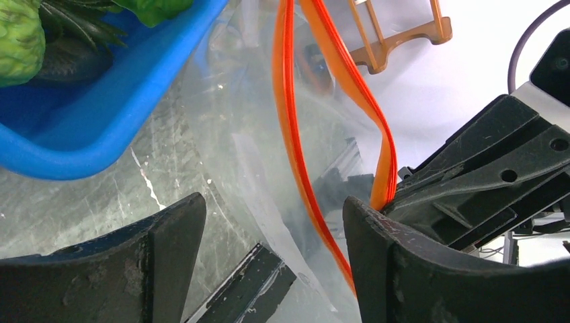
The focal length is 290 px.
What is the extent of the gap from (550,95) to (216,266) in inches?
15.62

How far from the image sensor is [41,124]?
0.260 meters

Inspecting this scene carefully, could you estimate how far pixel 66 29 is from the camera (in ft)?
0.830

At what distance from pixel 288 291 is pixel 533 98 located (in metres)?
0.458

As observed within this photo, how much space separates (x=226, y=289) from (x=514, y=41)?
2.505ft

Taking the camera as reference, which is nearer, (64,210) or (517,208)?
(517,208)

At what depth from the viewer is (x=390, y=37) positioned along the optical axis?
712mm

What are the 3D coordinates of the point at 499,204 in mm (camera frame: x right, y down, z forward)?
(136, 26, 181)

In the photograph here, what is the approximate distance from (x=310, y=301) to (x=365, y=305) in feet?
1.720

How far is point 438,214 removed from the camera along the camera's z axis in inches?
7.42

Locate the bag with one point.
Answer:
(234,155)

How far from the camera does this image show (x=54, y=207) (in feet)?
0.871

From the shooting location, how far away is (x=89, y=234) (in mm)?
285

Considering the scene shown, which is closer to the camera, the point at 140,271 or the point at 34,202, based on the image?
the point at 140,271

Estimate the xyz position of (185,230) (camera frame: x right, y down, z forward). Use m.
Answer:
(-0.041, 0.028, 0.120)

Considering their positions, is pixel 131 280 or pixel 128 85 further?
pixel 128 85

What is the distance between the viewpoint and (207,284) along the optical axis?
391 millimetres

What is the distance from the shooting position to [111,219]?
0.998 feet
